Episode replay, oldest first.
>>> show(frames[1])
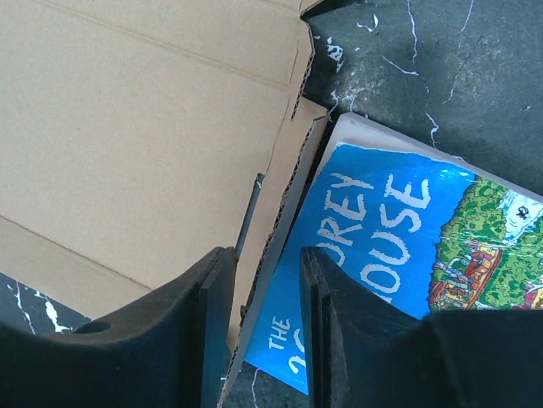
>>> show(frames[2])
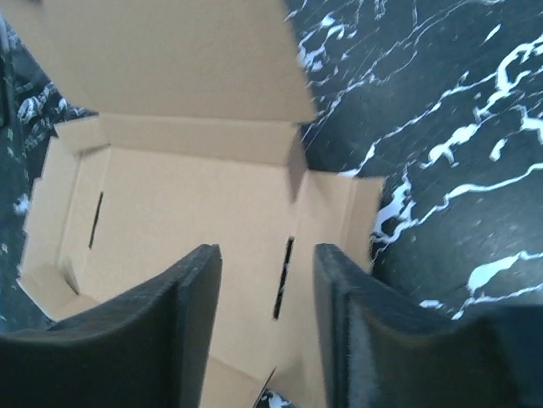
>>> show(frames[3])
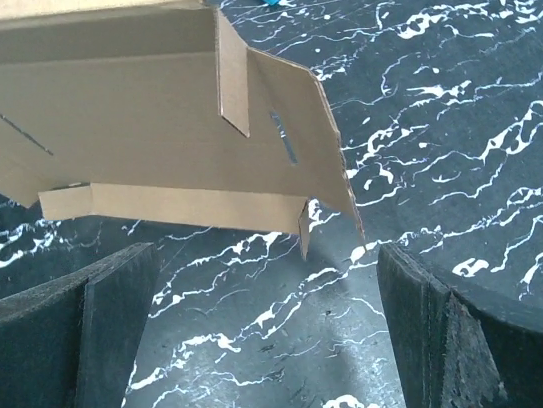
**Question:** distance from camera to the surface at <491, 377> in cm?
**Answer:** It's about 7.2 centimeters away.

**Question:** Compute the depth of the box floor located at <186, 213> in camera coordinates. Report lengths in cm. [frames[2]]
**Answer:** 28.3 centimeters from the camera.

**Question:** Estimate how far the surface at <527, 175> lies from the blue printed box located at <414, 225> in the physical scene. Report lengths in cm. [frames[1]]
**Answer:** The distance is about 5.3 centimeters.

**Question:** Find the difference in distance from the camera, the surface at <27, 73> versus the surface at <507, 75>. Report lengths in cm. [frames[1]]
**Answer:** Just about 7.0 centimeters.

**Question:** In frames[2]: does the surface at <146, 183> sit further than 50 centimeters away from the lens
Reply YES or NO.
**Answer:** NO.

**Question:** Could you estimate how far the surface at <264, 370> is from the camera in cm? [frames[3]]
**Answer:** It's about 31.5 centimeters away.

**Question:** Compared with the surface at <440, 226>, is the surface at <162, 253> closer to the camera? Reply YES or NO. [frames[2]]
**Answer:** NO.

